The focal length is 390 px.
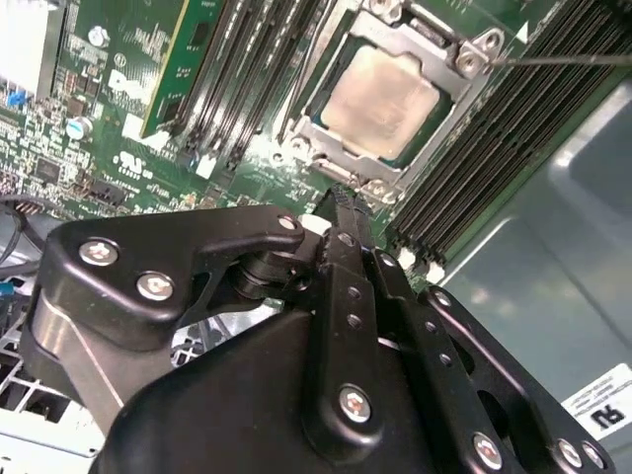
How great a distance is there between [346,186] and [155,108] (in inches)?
3.77

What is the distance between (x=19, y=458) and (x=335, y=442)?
0.239 m

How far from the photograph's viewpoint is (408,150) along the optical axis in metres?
0.191

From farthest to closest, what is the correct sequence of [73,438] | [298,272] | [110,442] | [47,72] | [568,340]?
[73,438]
[47,72]
[568,340]
[298,272]
[110,442]

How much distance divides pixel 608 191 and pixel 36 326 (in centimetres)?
20.2

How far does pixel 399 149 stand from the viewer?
0.614 ft

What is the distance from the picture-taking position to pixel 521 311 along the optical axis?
0.175 m

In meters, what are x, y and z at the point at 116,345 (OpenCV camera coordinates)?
(-0.034, 0.019, 0.066)

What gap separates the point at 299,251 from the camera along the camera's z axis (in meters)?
0.114

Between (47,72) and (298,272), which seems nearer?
(298,272)

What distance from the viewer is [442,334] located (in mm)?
95

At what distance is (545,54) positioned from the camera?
169 mm

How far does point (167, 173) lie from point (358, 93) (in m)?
0.106

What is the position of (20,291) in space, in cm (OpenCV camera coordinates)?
(-18.3, 3.5, 24.2)

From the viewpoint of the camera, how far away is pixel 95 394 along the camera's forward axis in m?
0.063

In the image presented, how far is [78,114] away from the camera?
18.3 cm

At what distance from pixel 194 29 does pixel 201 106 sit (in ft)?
0.131

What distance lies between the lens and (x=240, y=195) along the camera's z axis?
0.693 ft

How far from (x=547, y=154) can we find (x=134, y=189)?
0.215 m

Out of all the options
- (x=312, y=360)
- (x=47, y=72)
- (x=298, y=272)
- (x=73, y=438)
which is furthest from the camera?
(x=73, y=438)

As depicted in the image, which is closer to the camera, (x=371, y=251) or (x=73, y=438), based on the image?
(x=371, y=251)

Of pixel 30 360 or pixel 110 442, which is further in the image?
pixel 30 360

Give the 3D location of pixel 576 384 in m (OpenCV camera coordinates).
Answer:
(0.095, 0.054, 0.140)
